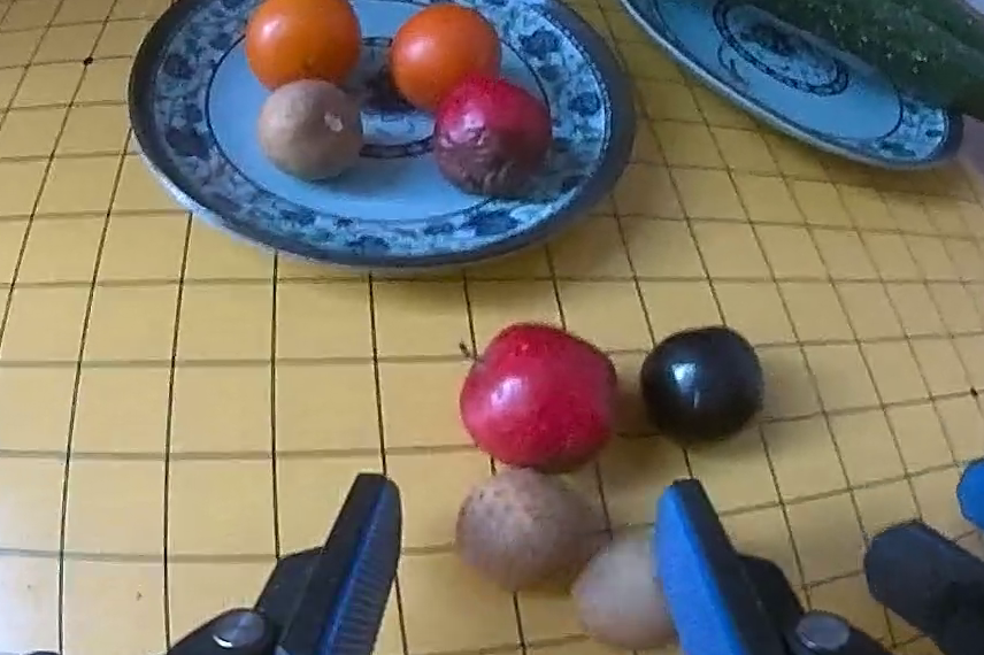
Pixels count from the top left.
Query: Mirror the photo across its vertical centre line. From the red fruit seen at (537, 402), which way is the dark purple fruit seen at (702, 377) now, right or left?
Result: Left
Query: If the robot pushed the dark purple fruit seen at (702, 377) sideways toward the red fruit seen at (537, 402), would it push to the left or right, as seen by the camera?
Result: Left
